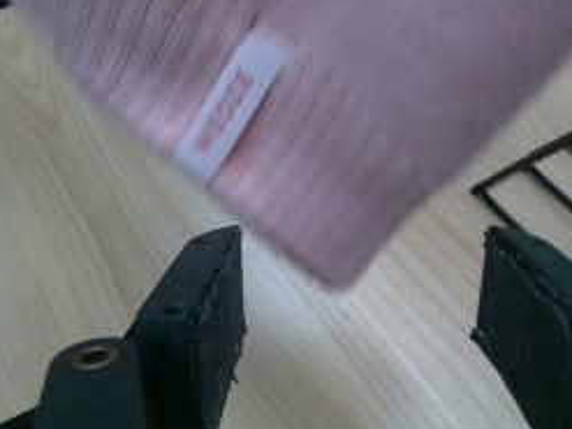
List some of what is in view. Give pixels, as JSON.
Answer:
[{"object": "white label", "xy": [230, 103]}]

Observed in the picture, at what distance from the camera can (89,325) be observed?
0.223 metres

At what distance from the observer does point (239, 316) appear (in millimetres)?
105

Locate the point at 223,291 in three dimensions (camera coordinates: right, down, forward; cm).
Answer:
(-1.1, 1.3, 8.8)

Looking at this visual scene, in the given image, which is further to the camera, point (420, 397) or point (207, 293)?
point (420, 397)

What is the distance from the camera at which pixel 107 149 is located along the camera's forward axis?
0.285 m

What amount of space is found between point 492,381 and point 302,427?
0.078 m

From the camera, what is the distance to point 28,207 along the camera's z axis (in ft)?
0.868

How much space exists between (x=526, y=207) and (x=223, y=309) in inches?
7.96

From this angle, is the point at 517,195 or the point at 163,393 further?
the point at 517,195

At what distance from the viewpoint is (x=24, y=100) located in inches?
12.37

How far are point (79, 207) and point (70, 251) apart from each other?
2.6cm

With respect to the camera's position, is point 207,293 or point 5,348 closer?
point 207,293

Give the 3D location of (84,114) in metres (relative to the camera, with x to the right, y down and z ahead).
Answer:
(-0.117, -0.058, 0.303)

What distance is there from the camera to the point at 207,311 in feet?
0.254

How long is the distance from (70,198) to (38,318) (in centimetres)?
6.7

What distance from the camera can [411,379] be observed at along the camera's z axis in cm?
19.7

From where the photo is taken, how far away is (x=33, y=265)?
24.4cm
